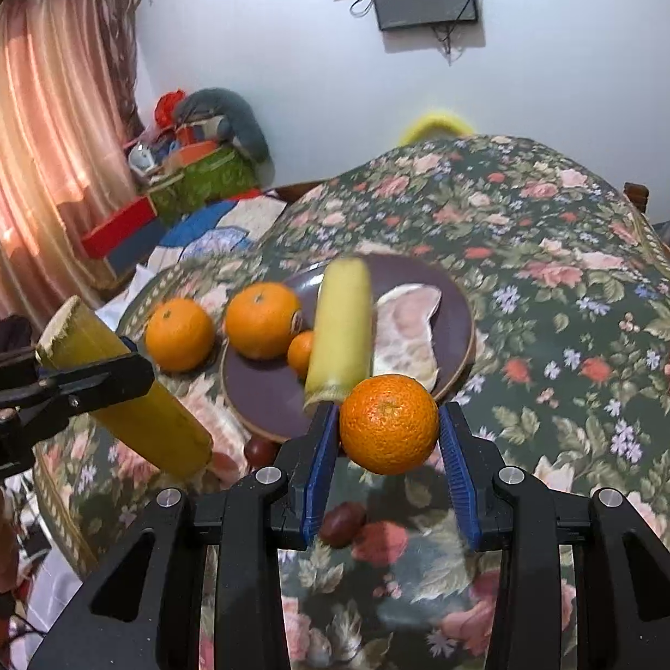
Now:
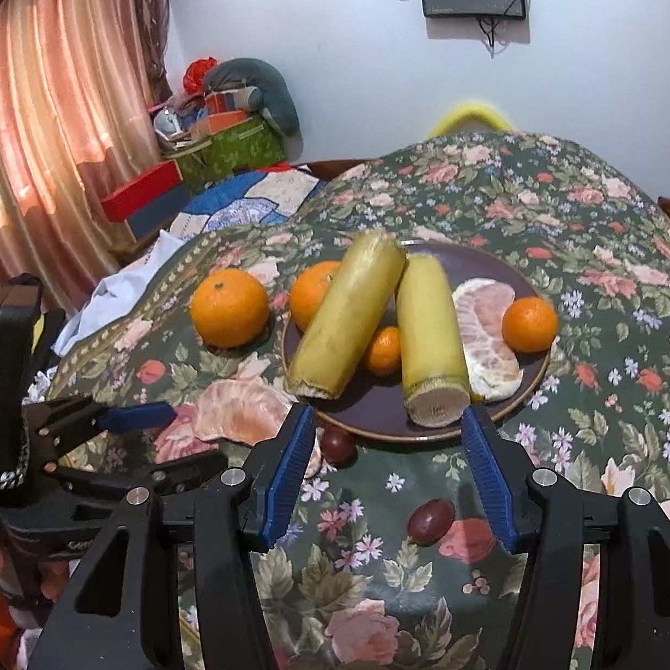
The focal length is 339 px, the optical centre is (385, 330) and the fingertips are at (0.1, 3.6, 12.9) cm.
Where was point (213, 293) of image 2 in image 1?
[162, 321]
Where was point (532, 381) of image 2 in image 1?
[449, 380]
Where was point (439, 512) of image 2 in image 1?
[345, 514]
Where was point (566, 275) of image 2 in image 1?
[503, 271]
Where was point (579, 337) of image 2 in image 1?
[510, 333]
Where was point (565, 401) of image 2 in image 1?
[490, 400]
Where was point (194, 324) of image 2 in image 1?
[150, 352]
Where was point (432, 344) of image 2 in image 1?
[332, 353]
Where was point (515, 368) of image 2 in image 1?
[431, 369]
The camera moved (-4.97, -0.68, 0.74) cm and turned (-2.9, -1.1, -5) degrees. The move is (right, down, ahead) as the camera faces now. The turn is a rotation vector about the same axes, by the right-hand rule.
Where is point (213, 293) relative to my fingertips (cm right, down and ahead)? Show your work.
Same point in image 1: (162, 321)
Lens distortion: too large to triangulate
Depth ≈ 23.3 cm
Right of the camera ≈ -13.2 cm
Down from the camera ≈ -2.9 cm
Offset = (right, down, depth) - fingertips = (-13.2, -2.9, 23.3) - (0.1, 3.6, 12.9) = (-13.3, -6.5, 10.4) cm
Between the fingers? no
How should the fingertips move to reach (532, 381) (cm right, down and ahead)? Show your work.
Same point in image 1: (449, 380)
Lens distortion: too large to triangulate
Depth ≈ 18.6 cm
Right of the camera ≈ 8.7 cm
Down from the camera ≈ 3.0 cm
Offset = (right, down, depth) - fingertips = (8.7, 3.0, 18.6) - (0.1, 3.6, 12.9) = (8.6, -0.6, 5.7) cm
Between the fingers? no
